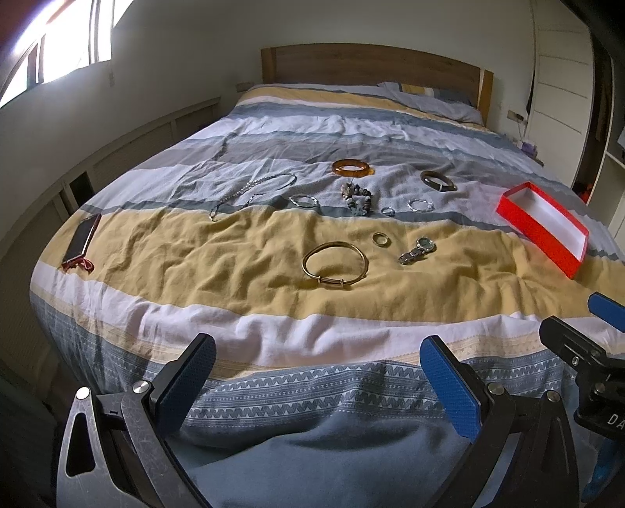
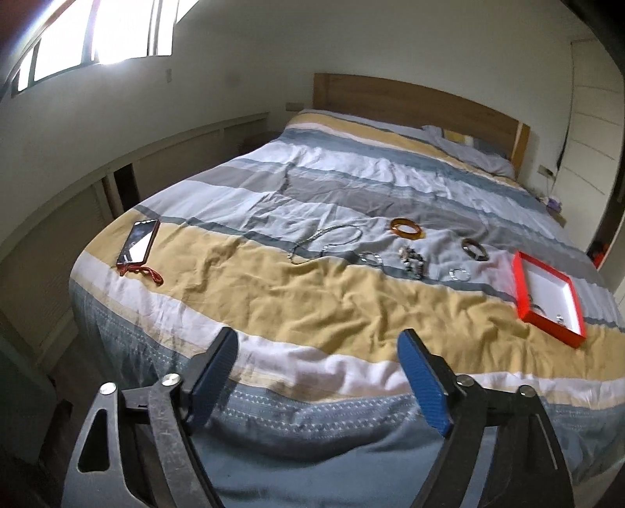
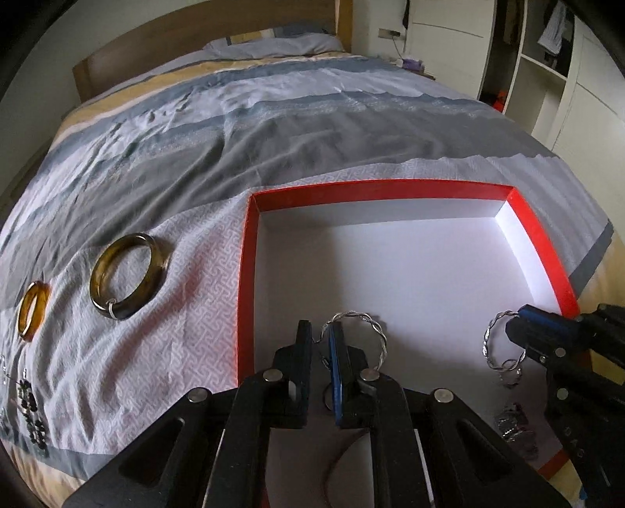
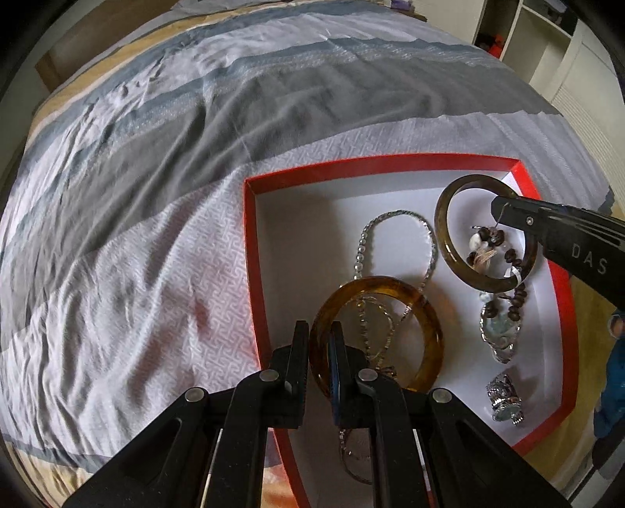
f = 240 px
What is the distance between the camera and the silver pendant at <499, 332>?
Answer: 5.0 inches
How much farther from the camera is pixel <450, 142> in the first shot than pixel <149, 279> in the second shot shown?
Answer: 13.7 inches
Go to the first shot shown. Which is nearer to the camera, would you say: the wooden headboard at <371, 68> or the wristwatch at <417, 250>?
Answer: the wristwatch
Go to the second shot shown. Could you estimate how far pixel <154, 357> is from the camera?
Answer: 10.1 inches
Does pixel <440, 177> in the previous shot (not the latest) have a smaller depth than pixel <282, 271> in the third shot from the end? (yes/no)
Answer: yes
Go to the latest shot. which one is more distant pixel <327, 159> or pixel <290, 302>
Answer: pixel <327, 159>
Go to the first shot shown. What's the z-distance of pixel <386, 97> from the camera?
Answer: 47.7 inches
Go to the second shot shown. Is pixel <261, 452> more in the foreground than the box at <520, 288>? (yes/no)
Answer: yes
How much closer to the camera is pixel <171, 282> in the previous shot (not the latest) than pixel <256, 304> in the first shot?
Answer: 3.6 inches
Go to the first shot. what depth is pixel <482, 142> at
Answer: 30.9 inches
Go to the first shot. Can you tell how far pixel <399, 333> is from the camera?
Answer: 7.5 inches
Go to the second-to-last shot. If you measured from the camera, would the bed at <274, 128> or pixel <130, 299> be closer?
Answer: pixel <130, 299>
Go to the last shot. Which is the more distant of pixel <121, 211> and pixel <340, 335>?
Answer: pixel <121, 211>
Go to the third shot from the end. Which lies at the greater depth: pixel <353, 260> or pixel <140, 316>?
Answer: pixel <353, 260>
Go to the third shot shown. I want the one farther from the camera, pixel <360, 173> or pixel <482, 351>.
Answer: pixel <360, 173>
